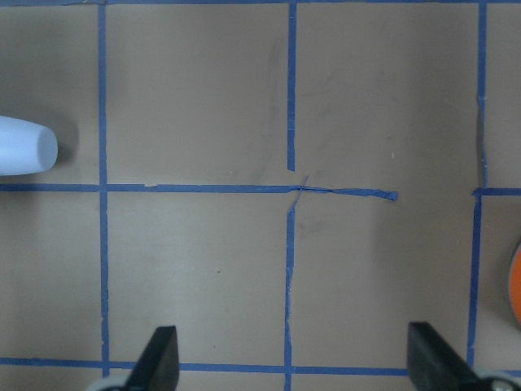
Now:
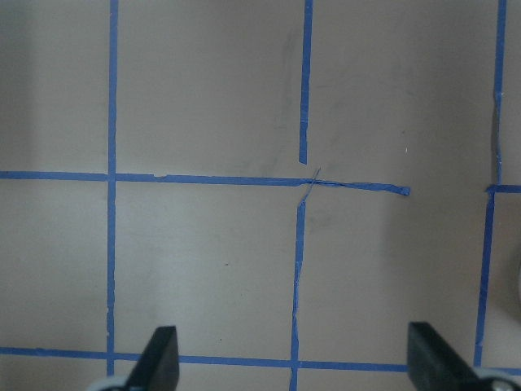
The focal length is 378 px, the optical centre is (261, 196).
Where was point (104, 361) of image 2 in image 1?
[100, 370]
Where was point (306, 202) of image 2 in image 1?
[295, 208]
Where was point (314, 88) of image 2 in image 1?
[301, 96]
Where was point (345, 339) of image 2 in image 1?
[337, 343]
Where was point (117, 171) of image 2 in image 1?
[108, 182]
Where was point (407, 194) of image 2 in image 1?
[394, 199]
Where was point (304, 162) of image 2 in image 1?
[293, 169]
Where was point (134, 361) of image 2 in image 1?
[130, 368]
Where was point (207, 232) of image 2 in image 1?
[199, 240]
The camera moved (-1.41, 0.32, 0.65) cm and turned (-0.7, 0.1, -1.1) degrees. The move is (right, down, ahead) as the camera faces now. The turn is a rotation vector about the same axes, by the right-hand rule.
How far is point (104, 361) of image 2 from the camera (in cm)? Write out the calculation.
Same point in image 1: (100, 370)
Lens distortion: small
Without the rotation = (100, 370) rotated by (0.7, -0.1, 1.1) degrees = (97, 361)
Shift in x = 97 - 104 = -7 px, too small to triangulate
Depth by eye ≈ 50.4 cm
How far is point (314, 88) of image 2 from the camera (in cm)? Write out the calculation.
Same point in image 1: (301, 96)
Lens distortion: small
Without the rotation = (301, 96) rotated by (0.7, -0.1, 1.1) degrees = (302, 92)
Shift in x = 302 - 314 = -12 px
Pixels from centre = 302 - 261 = 41 px
Depth = (focal length · move right - pixels from centre · move ahead) / shift = (378 · (-1.41) - 41 · 0.65) / (-12) = (-532.98 - 26.65) / (-12) = -559.63 / (-12) = 46.6 cm
